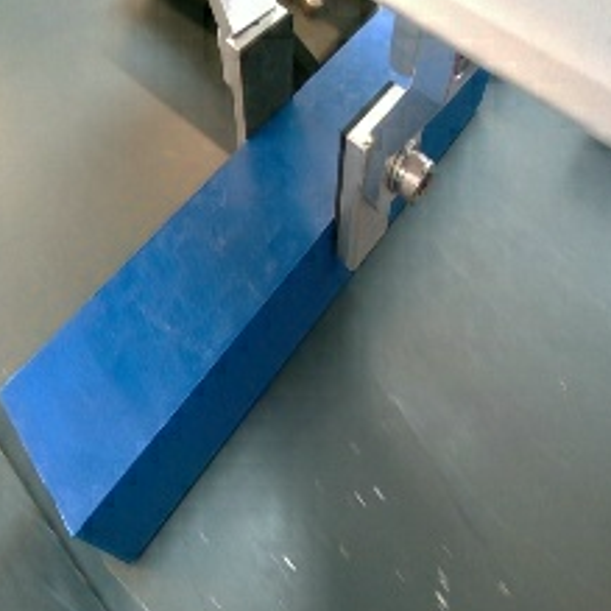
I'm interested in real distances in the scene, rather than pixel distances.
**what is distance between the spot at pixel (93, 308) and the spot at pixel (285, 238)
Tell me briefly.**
Close to 5 centimetres.

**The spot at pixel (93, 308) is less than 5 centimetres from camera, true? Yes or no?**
No

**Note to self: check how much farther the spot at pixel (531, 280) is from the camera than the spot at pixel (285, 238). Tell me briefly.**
4 centimetres more distance.

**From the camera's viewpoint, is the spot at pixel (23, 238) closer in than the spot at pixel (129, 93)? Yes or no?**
Yes

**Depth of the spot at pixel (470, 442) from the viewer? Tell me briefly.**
Looks like 14 centimetres.

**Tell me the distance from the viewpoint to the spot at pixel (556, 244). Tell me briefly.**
About 17 centimetres from the camera.

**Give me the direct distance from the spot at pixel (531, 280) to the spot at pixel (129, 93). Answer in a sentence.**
I'd say 19 centimetres.

